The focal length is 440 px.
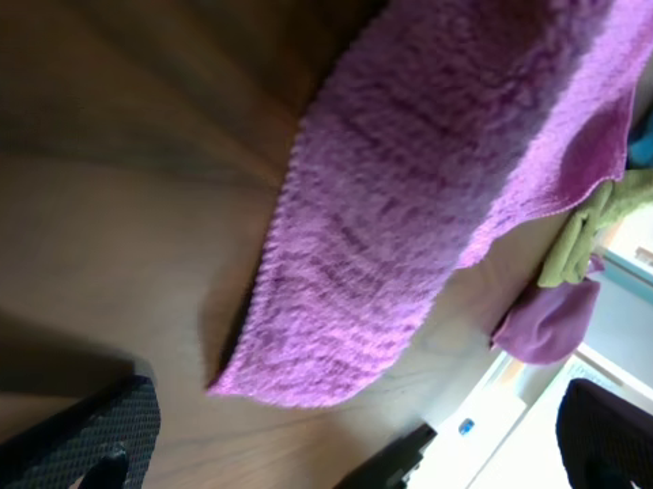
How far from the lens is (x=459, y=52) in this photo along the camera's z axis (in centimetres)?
7.6

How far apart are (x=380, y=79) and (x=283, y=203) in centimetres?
3.3

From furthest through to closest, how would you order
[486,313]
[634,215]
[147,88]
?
[634,215] > [486,313] > [147,88]

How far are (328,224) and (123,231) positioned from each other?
0.134 ft

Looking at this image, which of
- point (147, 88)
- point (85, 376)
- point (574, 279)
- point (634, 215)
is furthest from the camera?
point (634, 215)

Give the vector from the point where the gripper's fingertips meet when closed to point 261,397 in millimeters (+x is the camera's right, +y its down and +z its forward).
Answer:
(-23, 9, 30)

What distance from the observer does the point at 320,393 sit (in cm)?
12.4

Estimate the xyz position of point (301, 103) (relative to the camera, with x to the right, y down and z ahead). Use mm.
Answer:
(-5, -27, 85)

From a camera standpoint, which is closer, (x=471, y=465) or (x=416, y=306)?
(x=416, y=306)

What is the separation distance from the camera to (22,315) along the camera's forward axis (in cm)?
6.9

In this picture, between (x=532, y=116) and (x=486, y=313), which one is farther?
(x=486, y=313)

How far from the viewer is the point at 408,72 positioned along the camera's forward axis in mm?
79

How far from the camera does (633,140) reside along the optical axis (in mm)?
453

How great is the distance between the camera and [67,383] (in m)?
0.084

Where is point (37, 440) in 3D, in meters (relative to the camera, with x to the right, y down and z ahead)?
(-0.043, 0.029, 0.067)

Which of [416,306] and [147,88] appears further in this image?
[416,306]

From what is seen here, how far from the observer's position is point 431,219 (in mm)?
88

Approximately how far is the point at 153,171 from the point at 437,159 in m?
0.049

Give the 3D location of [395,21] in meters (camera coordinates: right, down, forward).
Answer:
(0.013, -0.041, 0.080)

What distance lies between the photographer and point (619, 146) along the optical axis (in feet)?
0.753

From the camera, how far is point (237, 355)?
0.116m

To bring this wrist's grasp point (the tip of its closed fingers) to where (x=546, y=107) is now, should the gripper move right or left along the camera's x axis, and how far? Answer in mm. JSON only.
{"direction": "right", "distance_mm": 33}

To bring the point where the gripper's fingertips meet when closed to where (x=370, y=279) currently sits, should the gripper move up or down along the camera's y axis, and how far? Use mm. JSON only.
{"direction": "up", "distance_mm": 26}

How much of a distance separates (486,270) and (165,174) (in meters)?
0.272

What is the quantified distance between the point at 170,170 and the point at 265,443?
0.467ft

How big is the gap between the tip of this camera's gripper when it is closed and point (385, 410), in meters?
0.253
